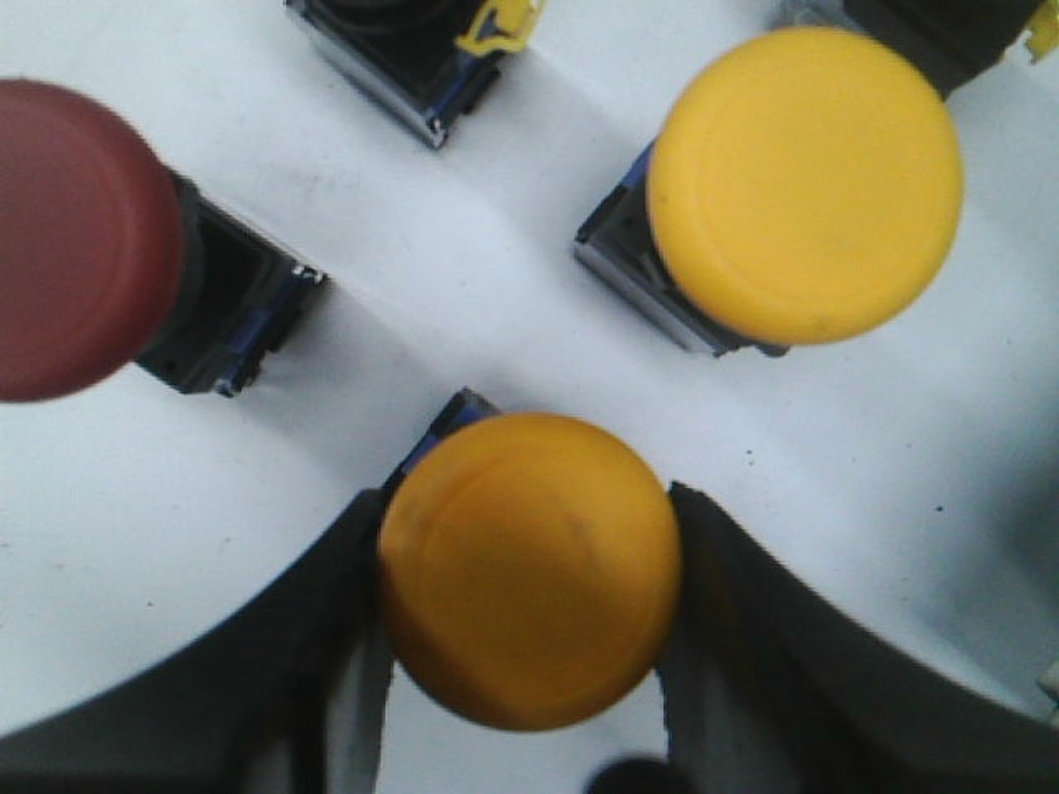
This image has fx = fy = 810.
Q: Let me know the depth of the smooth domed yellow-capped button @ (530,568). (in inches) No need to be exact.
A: 4 in.
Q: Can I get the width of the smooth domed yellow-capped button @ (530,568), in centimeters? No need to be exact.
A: 4 cm.
